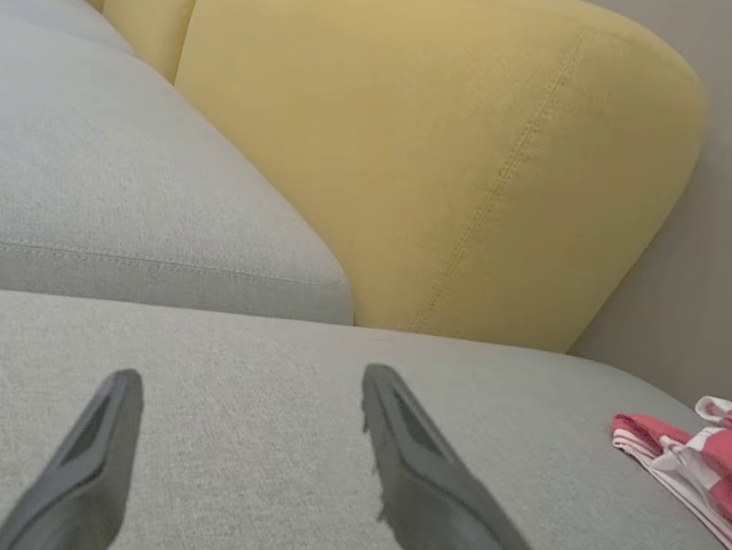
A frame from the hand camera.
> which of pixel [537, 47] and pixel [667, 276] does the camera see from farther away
pixel [667, 276]
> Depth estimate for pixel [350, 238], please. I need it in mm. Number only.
732
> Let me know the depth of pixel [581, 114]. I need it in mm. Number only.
594
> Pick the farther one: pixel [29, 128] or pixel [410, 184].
pixel [410, 184]
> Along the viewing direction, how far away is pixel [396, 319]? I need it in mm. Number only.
668
